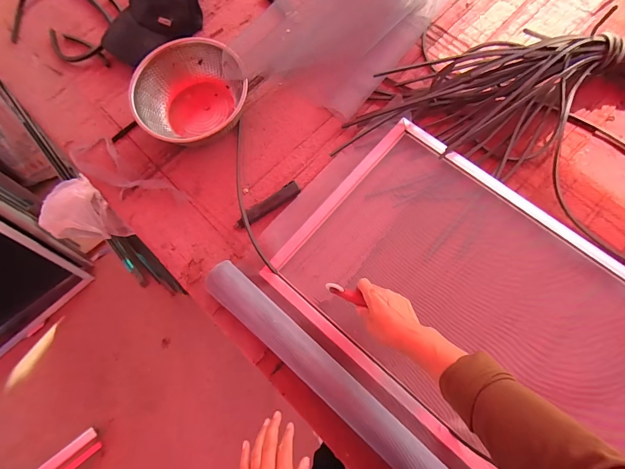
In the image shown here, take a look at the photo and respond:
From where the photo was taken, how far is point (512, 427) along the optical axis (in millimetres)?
317

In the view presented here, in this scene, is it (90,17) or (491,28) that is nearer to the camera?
(491,28)

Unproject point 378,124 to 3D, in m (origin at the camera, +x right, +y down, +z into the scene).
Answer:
(0.145, -0.241, 0.701)

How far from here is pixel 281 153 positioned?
28.74 inches

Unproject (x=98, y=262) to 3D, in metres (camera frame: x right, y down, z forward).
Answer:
(-0.948, 0.122, 1.420)

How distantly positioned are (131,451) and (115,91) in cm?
126.1

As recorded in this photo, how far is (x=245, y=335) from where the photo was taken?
0.613 meters

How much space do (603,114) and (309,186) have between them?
0.651 metres

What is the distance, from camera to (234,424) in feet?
3.996

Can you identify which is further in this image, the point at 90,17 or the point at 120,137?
the point at 90,17

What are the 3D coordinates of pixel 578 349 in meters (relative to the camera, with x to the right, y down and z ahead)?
(0.483, 0.208, 0.582)

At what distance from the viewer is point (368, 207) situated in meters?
0.666

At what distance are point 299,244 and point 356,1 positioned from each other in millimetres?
635

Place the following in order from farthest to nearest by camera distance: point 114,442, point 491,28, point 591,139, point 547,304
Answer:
1. point 114,442
2. point 491,28
3. point 591,139
4. point 547,304

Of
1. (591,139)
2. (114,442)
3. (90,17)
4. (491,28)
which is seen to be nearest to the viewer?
(591,139)

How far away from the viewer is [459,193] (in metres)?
0.641

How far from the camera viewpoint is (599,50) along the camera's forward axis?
662 millimetres

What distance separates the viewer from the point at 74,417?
1.206 m

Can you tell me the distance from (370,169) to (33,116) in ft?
2.913

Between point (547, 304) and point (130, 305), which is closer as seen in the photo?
point (547, 304)

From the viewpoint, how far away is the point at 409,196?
25.94 inches

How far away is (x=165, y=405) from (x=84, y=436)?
10.49 inches

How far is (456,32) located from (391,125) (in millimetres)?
334
